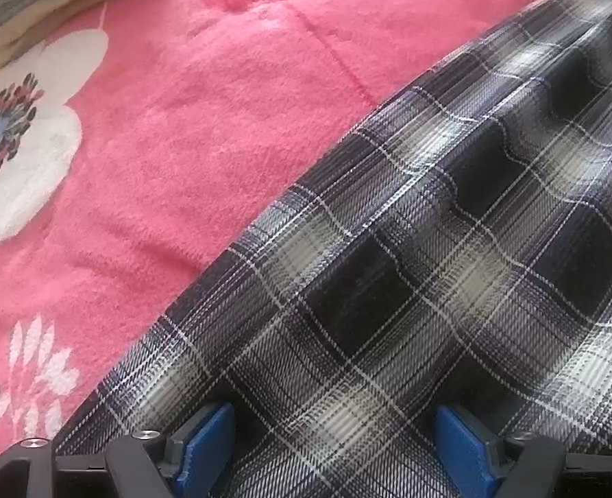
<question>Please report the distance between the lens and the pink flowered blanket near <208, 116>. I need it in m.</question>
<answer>Approximately 0.249 metres.</answer>
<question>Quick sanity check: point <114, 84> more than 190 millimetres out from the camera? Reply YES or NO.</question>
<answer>YES.</answer>
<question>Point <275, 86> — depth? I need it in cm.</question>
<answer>Point <275, 86> sits about 24.7 centimetres away.</answer>
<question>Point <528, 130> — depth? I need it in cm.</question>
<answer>It's about 17.6 centimetres away.</answer>
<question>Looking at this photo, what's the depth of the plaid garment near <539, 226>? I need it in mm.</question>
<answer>Maybe 158 millimetres.</answer>
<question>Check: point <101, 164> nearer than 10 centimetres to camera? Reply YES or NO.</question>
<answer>NO.</answer>
